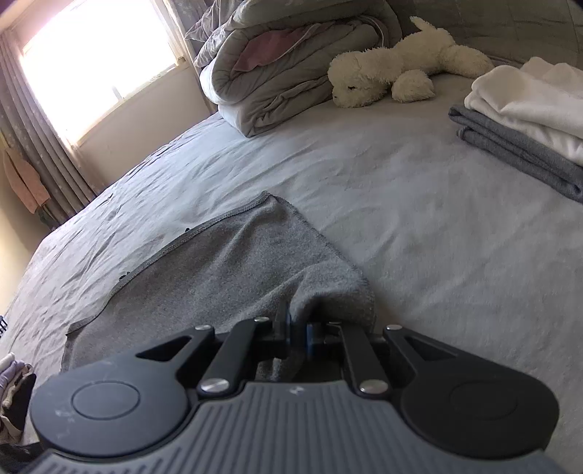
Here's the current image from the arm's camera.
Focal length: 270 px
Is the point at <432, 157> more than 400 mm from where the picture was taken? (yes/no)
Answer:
no
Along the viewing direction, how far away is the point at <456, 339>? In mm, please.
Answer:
123
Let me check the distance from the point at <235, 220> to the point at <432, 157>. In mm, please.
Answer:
225
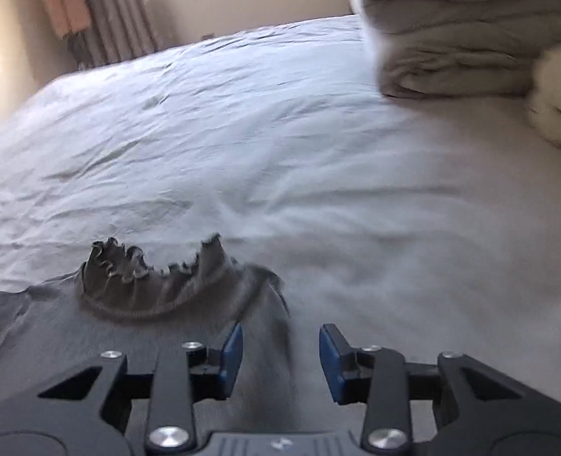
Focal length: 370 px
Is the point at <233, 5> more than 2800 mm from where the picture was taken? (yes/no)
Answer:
no
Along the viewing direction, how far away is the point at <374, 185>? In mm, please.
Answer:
327
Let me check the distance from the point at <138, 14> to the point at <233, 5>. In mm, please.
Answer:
645
